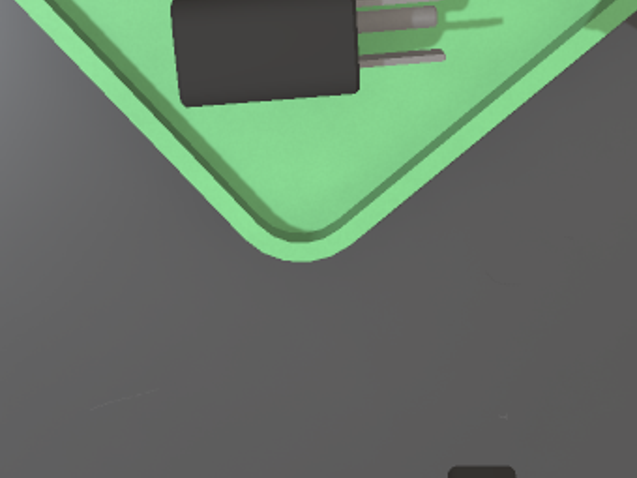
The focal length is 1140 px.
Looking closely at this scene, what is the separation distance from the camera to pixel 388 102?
0.893 ft

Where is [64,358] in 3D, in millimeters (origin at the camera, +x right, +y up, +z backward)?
(-67, -31, -296)

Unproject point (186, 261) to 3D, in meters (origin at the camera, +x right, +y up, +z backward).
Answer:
(-0.033, -0.006, -0.288)

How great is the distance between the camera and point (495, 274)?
29.2cm

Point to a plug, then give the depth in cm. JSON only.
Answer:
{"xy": [285, 36], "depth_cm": 22.8}

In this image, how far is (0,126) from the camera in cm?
27.3

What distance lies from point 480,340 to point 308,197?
6.0 cm

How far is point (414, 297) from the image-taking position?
293 millimetres

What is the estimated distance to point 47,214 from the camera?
28.2 cm

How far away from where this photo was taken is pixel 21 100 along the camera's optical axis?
0.271m

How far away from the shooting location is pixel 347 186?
279mm

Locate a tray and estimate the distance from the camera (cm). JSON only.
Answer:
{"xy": [399, 117], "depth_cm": 27.4}

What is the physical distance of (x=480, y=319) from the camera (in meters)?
0.296
